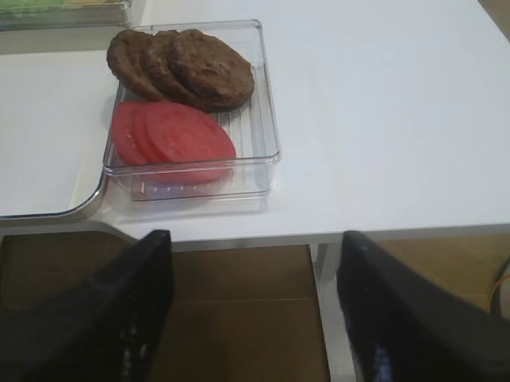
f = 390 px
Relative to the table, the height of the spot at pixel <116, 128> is 54 mm.
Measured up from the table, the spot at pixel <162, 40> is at 58 mm.
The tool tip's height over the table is 158 mm.
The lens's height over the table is 271 mm.
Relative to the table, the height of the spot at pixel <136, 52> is 59 mm.
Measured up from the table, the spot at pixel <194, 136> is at 32 mm.
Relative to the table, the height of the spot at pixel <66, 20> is 31 mm.
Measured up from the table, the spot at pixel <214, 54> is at 39 mm.
